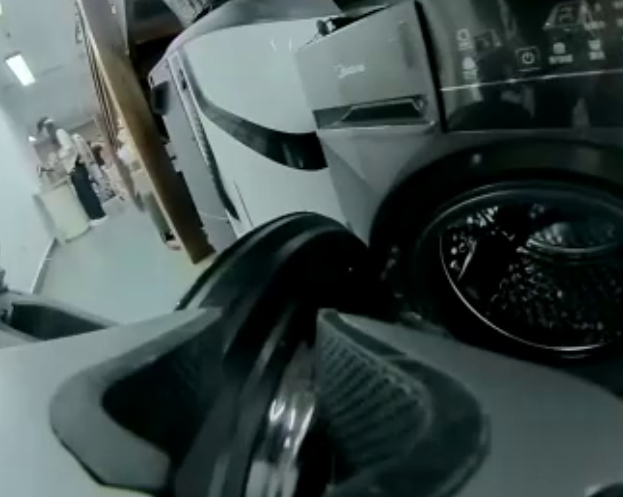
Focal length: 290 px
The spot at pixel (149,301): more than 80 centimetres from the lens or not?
yes
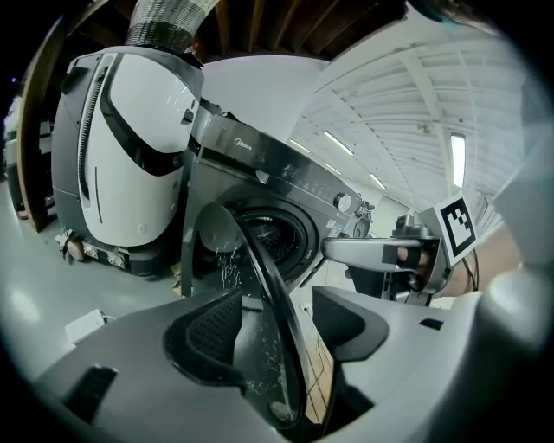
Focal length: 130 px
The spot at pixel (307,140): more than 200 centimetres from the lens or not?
yes
